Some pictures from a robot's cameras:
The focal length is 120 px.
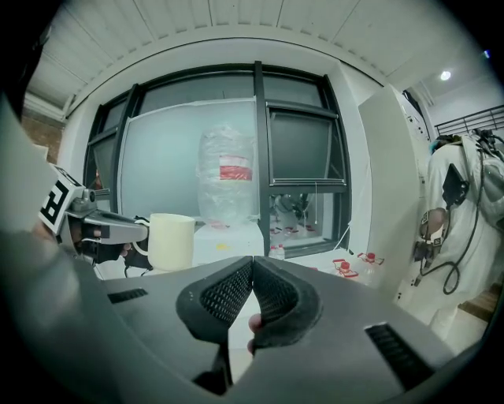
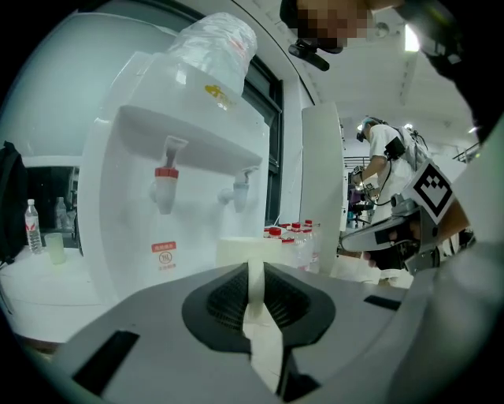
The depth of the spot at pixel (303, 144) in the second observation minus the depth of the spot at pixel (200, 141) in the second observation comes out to one thousand seventy millimetres.
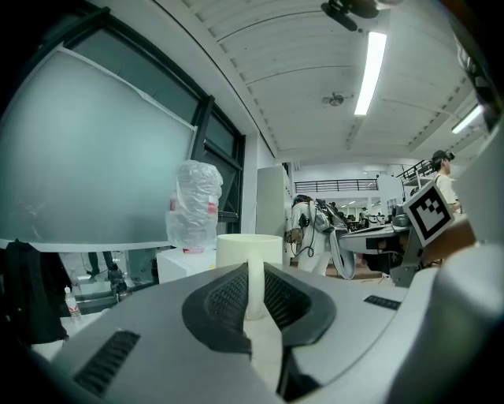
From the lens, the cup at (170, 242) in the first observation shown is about one hundred seventy-seven millimetres away.
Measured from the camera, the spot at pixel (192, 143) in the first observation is one thousand fifty-six millimetres away.
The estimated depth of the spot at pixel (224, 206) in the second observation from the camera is two hundred eighteen millimetres.
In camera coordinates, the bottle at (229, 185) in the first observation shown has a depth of four hundred sixty millimetres.
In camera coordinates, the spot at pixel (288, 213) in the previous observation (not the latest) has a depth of one thousand three hundred sixteen millimetres.
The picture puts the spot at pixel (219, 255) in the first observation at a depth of four hundred twenty-nine millimetres.
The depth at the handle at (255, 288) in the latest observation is ninety-five millimetres.
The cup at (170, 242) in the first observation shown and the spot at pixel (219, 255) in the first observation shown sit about two hundred ninety-three millimetres from each other.
